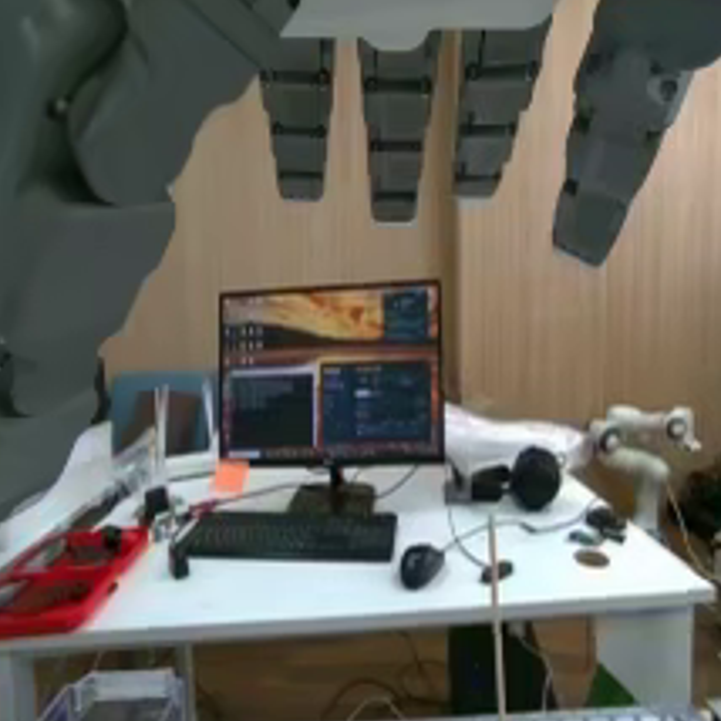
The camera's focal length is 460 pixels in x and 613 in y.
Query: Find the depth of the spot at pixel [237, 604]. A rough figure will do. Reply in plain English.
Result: The depth is 0.7 m.
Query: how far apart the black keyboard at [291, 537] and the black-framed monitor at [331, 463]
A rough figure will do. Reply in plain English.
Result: About 0.2 m apart.
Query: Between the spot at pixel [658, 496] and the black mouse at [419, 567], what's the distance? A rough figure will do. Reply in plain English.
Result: 2.1 m or so.
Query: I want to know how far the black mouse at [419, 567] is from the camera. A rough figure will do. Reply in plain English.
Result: The camera is 0.8 m from the black mouse at [419, 567].
